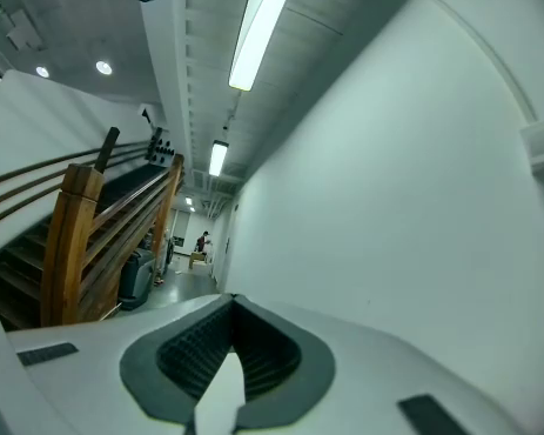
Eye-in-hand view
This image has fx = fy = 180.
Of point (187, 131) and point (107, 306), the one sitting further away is point (187, 131).
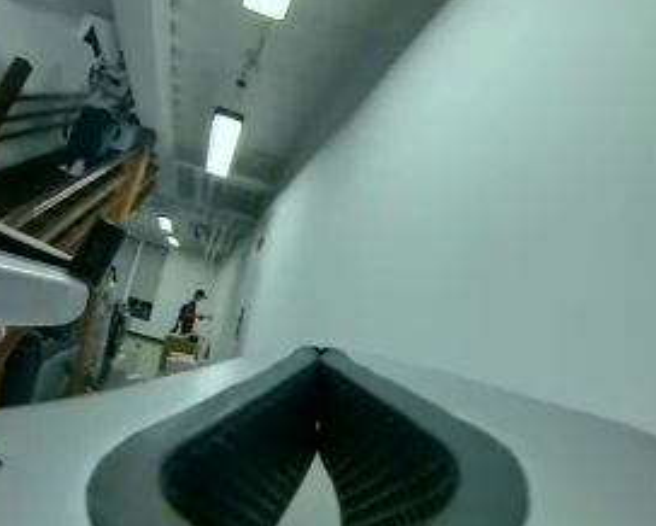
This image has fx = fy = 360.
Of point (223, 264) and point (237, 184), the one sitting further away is point (223, 264).
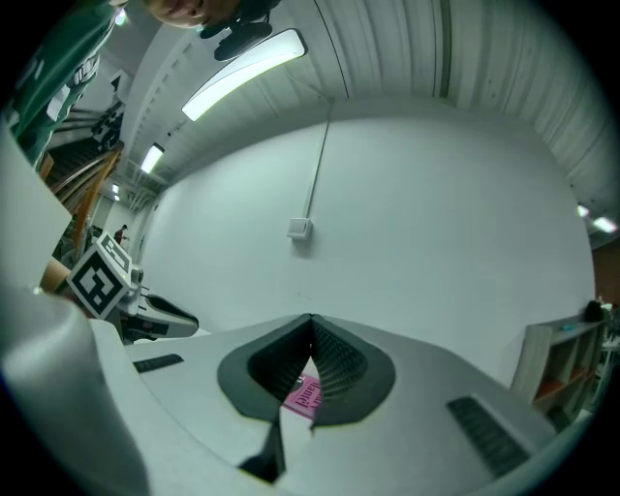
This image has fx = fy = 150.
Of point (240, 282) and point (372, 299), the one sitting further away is point (240, 282).
